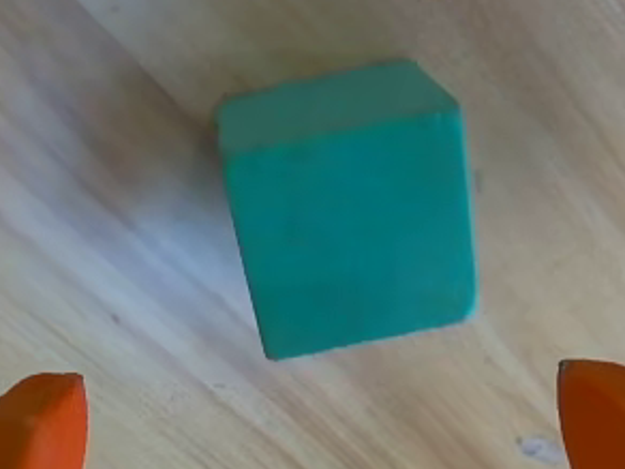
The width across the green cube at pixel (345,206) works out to 1.6 in.
